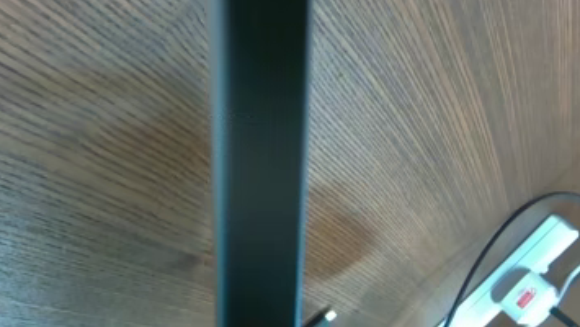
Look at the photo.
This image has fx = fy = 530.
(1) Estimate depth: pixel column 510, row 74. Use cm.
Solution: Around 31 cm.
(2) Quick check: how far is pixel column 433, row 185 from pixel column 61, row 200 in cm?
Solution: Around 23 cm.
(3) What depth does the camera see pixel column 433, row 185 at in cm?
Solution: Around 34 cm.
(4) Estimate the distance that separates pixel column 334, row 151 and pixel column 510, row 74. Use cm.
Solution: Around 12 cm.
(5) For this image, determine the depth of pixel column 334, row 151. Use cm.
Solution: Around 25 cm.
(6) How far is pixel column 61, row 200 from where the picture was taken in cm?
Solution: Around 17 cm.
